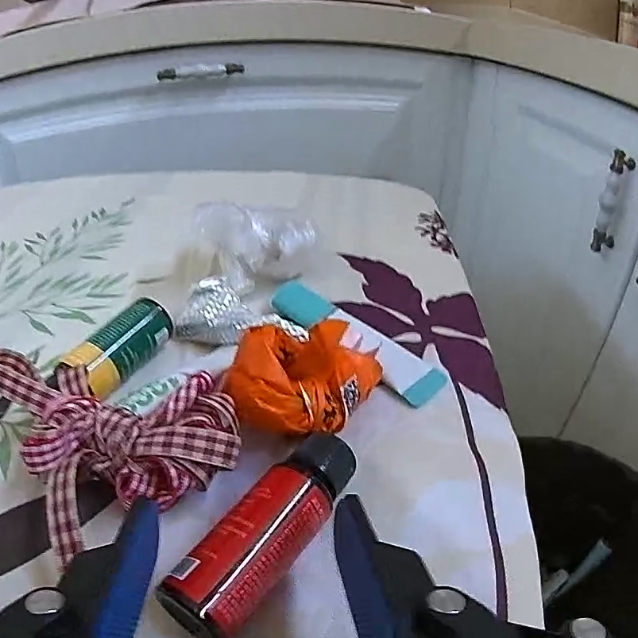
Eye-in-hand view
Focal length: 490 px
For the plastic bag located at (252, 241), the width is 5 centimeters.
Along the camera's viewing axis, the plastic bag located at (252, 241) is 23 centimeters out.
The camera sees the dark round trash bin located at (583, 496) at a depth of 39 centimeters.
